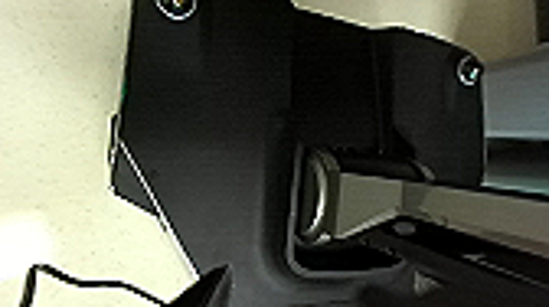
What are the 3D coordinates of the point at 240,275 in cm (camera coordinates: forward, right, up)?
(39.1, -4.5, -16.1)

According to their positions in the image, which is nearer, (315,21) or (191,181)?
(191,181)

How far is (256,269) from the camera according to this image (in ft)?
1.295

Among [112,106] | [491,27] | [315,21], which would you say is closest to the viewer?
[315,21]

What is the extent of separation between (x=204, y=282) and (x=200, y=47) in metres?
0.370

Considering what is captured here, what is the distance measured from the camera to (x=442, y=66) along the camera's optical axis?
0.569 m

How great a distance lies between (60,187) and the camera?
62.8 centimetres

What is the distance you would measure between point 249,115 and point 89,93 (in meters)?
0.428

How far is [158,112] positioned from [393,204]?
30.5 centimetres

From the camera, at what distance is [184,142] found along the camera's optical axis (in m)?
0.395

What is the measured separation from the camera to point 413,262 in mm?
270

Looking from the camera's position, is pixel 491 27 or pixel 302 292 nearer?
pixel 302 292

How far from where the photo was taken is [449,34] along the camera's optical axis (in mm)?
951

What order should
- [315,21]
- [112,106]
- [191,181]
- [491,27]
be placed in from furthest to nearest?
[491,27] > [112,106] > [315,21] > [191,181]

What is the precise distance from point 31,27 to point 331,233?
71.3 centimetres

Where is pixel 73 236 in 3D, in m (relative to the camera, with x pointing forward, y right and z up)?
(0.636, -0.431, -0.179)

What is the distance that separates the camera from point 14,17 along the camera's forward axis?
0.596 metres

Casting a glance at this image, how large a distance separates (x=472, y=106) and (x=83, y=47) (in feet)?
2.654

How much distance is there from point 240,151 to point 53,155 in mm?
465

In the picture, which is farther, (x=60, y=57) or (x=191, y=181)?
(x=60, y=57)

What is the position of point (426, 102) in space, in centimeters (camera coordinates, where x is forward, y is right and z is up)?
(54.7, 28.0, 9.4)

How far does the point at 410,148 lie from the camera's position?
0.520m

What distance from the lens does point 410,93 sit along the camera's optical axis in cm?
53.6
